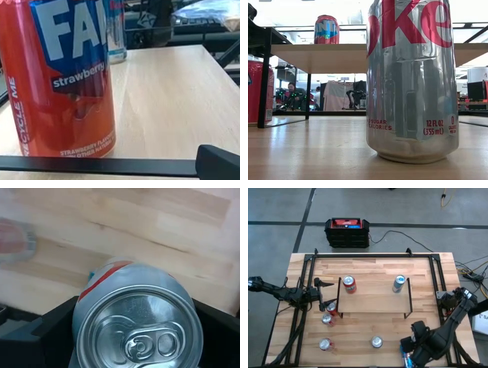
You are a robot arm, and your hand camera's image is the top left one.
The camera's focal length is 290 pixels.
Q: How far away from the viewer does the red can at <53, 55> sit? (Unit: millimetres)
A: Looks like 173 millimetres.
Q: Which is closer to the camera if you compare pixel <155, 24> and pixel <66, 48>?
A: Pixel <66, 48> is the nearer one.
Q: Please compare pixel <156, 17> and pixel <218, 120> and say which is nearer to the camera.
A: Pixel <218, 120> is closer to the camera.
